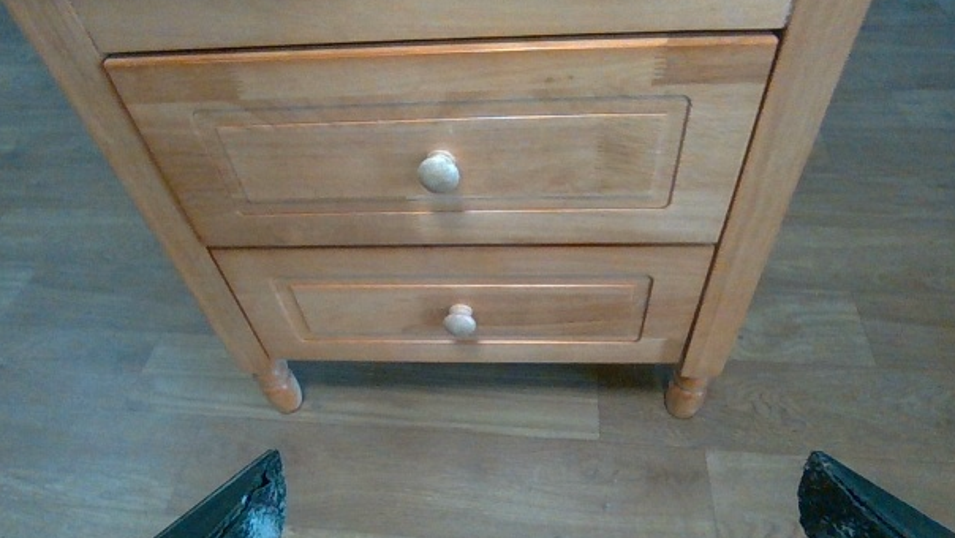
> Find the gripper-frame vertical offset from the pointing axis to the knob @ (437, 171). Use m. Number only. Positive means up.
-0.040
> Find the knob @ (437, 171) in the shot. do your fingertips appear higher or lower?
lower
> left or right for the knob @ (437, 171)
left
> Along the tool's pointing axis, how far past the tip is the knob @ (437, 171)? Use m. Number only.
0.300
